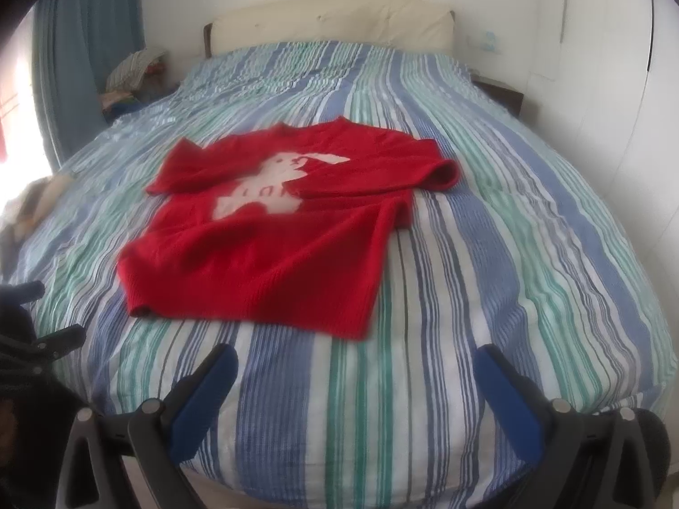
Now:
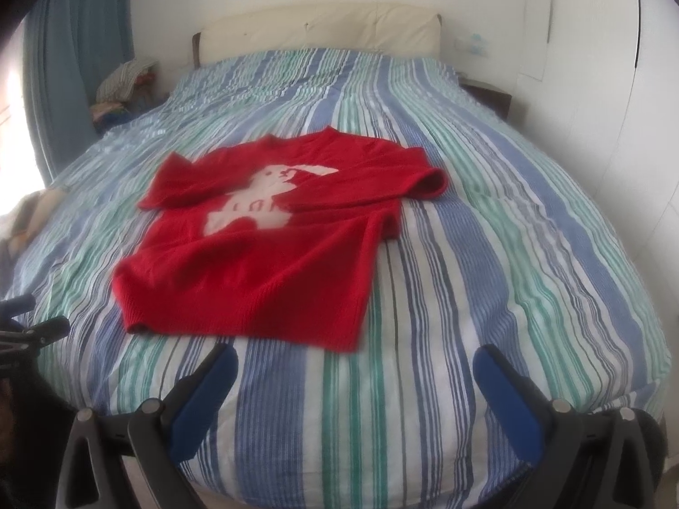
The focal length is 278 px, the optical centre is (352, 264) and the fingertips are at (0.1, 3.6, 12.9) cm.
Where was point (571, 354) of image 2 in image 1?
[581, 351]
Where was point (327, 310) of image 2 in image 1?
[336, 296]
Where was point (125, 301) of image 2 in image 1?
[129, 283]
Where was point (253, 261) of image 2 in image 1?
[261, 246]
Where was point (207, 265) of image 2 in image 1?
[215, 248]
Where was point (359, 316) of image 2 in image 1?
[369, 305]
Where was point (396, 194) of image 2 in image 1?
[408, 184]
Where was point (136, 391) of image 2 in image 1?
[136, 375]
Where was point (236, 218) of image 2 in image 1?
[246, 203]
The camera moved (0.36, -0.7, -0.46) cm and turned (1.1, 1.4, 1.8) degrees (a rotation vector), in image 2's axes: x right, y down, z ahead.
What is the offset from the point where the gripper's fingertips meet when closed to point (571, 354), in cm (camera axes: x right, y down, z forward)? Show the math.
In image 1: (581, 351)
Lens distortion: too large to triangulate
Depth: about 19.1 cm
Right of the camera: about 20.7 cm
Down from the camera: about 8.5 cm
Offset = (right, down, depth) - fingertips = (20.7, 8.5, 19.1) - (0.1, 3.6, 12.9) = (20.6, 4.9, 6.2) cm
Between the fingers? no
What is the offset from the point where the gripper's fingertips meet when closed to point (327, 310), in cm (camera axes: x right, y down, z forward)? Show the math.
In image 1: (336, 296)
Lens distortion: small
Corrected for the turn = (336, 296) rotated by (-1.1, -1.4, -1.8) degrees = (330, 302)
Disparity in y = 302 - 310 = -8 px, too small to triangulate
Depth: about 23.6 cm
Right of the camera = (x - centre x) * depth / focal length = (327 - 352) * 23.6 / 278 = -2.1 cm
Down from the camera = (y - centre y) * depth / focal length = (310 - 264) * 23.6 / 278 = 3.9 cm
Offset = (right, down, depth) - fingertips = (-2.1, 3.9, 23.6) - (0.1, 3.6, 12.9) = (-2.2, 0.3, 10.7) cm
Between the fingers? no
